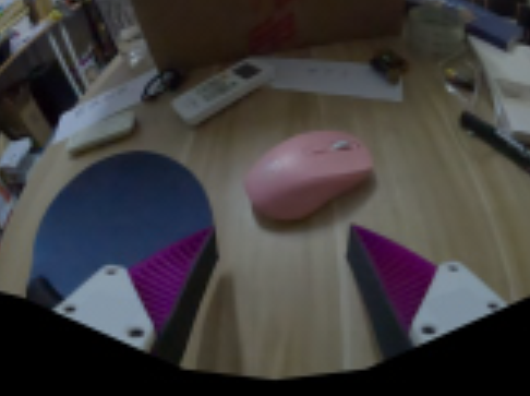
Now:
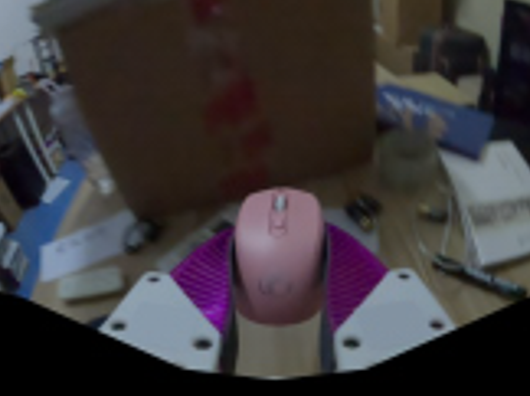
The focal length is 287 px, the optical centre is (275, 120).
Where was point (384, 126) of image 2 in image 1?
[413, 4]
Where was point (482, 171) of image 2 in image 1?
[511, 59]
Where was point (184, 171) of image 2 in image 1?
[213, 18]
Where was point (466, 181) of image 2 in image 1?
[494, 61]
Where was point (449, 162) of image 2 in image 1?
[478, 45]
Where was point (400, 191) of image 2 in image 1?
[428, 59]
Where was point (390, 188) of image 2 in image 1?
[418, 55]
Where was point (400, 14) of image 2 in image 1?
out of view
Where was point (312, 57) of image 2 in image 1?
out of view
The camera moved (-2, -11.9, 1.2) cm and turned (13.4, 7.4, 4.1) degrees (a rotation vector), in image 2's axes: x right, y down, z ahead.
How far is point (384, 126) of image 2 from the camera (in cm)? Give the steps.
Same point in image 1: (413, 4)
Lens distortion: too large to triangulate
Depth by eye ≈ 51.1 cm
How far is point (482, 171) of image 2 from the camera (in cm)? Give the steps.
Same point in image 1: (511, 59)
Lens distortion: too large to triangulate
Depth by eye ≈ 36.4 cm
